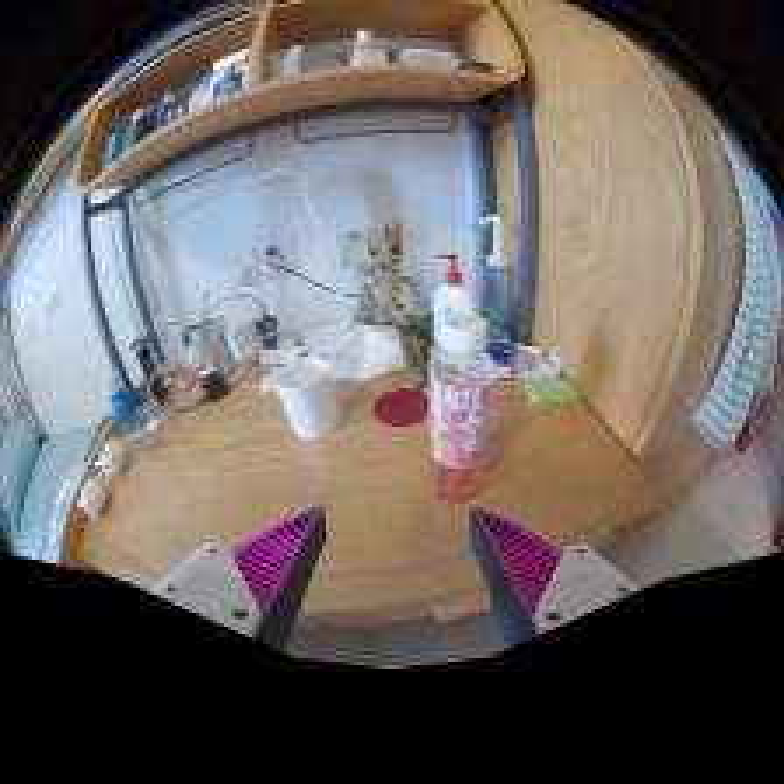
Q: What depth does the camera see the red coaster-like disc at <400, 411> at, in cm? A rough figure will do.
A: 45
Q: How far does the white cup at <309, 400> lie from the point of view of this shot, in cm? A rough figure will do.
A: 38
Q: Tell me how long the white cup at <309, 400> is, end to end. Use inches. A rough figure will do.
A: 5
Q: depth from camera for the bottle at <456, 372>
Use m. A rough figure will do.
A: 0.23
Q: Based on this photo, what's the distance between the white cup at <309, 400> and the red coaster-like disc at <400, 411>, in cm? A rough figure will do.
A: 14
